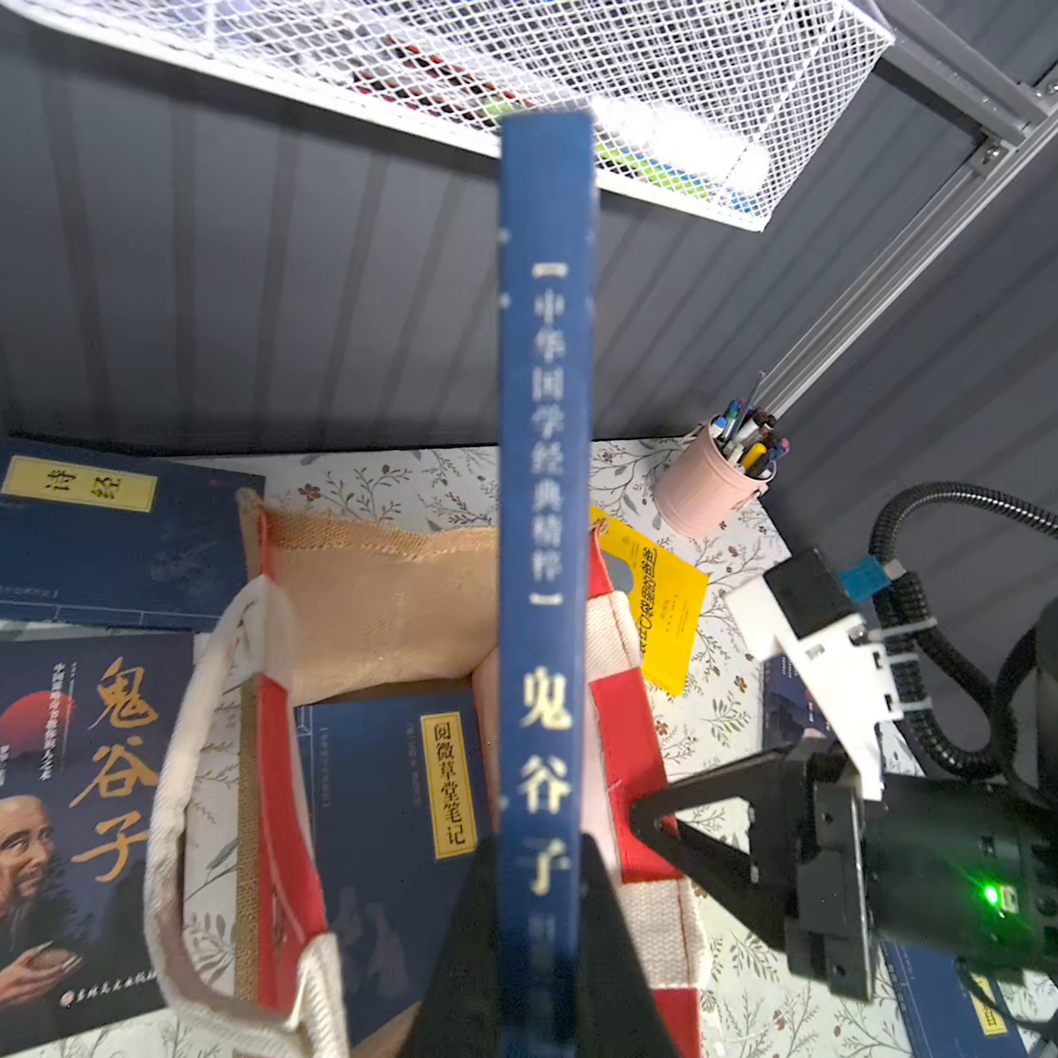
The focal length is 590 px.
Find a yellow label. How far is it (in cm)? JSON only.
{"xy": [40, 479], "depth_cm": 43.8}
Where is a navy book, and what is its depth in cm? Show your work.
Position in the image: (99, 538)
Edges: (85, 624), (110, 454)
Size in pixels = √((110 - 85)² + (624 - 454)²) = 172 px
True size ≈ 13.0 cm
Distance = focal length · true size / size in pixels = 590 · 13.0 / 172 = 44.6 cm
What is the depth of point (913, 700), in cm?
23.0
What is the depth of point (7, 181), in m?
0.326
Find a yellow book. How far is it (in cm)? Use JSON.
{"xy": [663, 585], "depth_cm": 65.3}
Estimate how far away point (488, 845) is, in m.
0.089
